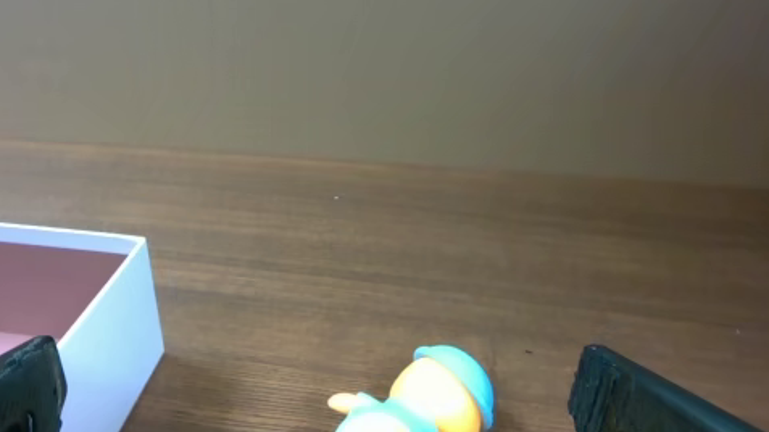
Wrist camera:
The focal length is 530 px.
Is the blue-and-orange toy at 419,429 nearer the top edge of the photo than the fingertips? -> No.
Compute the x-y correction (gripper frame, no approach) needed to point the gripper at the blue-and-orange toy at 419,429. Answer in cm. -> The gripper should go 4.4cm right and 14.4cm down.
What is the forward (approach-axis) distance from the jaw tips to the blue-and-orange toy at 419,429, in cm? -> 10.4cm or so.
